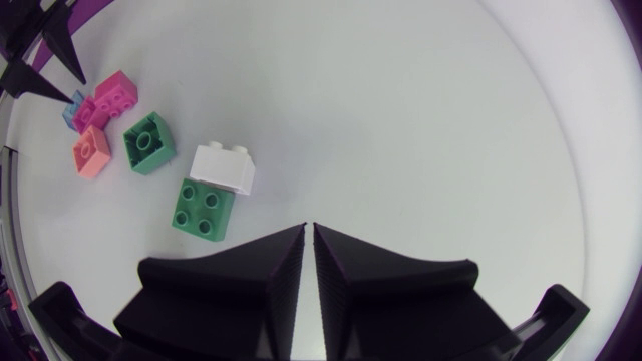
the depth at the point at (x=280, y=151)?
15.4cm.
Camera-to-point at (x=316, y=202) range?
14.9cm.
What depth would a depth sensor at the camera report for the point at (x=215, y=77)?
16.2cm.
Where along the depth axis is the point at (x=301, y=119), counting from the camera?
16.1cm.
